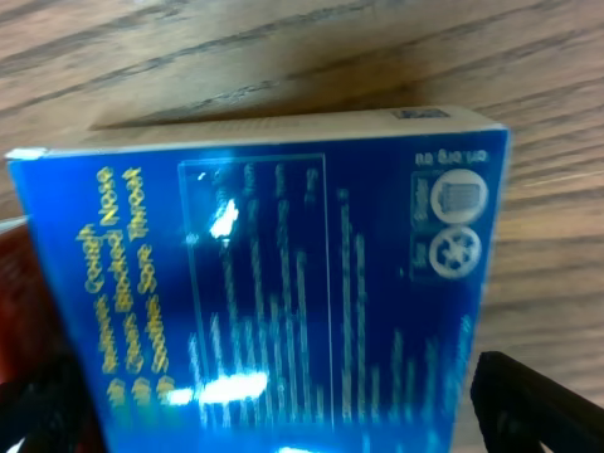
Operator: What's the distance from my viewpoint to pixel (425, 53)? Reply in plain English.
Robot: The distance between the lens and pixel (425, 53) is 8.7 cm.
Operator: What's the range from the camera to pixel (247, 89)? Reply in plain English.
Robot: The distance from the camera to pixel (247, 89) is 8.9 cm.
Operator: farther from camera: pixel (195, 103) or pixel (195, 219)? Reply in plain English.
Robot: Looking at pixel (195, 103) and pixel (195, 219), the one further back is pixel (195, 103).
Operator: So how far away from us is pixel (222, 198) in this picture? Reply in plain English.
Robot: Pixel (222, 198) sits 6.6 cm from the camera.
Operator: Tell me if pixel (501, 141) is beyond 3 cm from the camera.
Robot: Yes.
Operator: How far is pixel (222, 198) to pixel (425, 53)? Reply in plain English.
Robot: The distance separating pixel (222, 198) and pixel (425, 53) is roughly 5.4 cm.
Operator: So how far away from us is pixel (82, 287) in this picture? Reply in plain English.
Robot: The image puts pixel (82, 287) at a depth of 7.1 cm.
